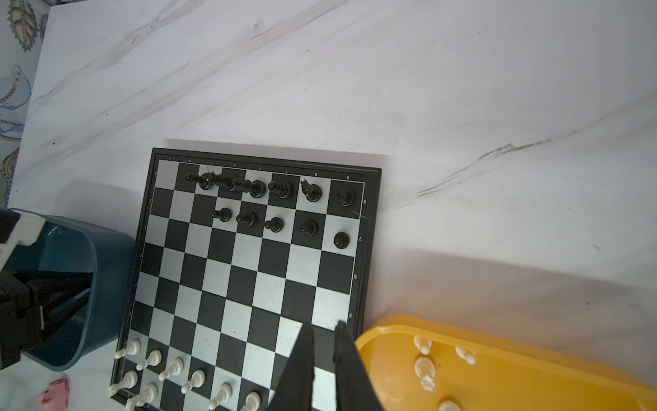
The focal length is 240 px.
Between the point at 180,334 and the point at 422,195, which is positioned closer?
the point at 422,195

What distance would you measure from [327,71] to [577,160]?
0.260 meters

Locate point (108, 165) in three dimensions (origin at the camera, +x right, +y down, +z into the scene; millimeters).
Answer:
(-361, -62, 382)

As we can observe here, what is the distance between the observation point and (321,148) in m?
0.284

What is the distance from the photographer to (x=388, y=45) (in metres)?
0.271

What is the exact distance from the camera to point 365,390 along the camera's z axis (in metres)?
0.064

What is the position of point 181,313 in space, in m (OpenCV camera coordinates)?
(-0.183, 0.124, 0.296)

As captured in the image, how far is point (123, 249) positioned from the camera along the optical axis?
0.318 metres

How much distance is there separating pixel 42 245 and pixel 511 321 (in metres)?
0.673

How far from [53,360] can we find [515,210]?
1.794 ft

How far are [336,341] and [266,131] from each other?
0.274 m

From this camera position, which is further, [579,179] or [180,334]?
[180,334]

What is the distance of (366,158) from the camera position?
0.269 meters

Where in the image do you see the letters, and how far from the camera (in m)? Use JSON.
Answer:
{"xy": [316, 174], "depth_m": 0.262}

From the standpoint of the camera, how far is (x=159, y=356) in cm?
29.7

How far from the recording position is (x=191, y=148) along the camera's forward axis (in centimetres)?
33.7

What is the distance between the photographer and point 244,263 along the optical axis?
27.8 cm

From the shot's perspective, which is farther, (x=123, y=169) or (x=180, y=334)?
(x=123, y=169)
